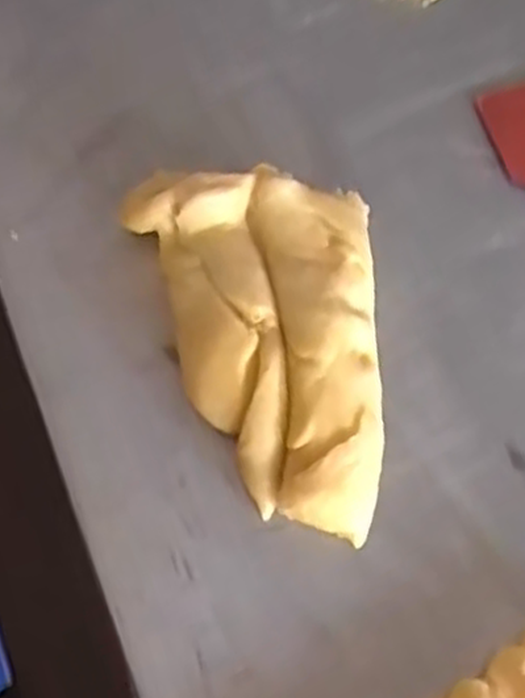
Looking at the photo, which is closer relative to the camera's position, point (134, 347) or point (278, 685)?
point (278, 685)

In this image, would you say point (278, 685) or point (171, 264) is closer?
point (278, 685)

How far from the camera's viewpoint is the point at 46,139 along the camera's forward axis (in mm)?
409

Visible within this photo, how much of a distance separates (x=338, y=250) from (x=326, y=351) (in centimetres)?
4.8

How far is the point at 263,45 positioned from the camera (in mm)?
429

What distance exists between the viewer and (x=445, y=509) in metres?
0.325

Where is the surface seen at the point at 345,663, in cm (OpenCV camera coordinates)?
(2.7, 10.2, 30.3)

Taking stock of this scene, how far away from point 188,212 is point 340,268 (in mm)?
63

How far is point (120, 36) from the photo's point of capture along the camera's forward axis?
1.469 ft

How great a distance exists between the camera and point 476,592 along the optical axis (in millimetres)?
311

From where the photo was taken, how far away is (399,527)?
321 millimetres

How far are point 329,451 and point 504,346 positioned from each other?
86mm

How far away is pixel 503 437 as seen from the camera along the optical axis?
33.5 cm

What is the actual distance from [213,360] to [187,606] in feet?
0.277

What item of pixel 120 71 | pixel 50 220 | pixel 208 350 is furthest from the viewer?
pixel 120 71

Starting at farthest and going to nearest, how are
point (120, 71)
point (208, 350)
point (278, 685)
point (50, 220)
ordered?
point (120, 71) → point (50, 220) → point (208, 350) → point (278, 685)

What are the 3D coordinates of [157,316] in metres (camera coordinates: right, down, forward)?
(-0.041, -0.013, 0.366)

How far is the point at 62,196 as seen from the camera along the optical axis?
0.395m

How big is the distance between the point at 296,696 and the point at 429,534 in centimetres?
7.0

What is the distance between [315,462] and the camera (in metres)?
0.316

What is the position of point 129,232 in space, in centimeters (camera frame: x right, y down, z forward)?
(-5.3, -4.7, 37.3)

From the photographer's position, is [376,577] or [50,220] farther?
[50,220]

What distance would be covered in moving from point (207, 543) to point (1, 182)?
17.9 centimetres
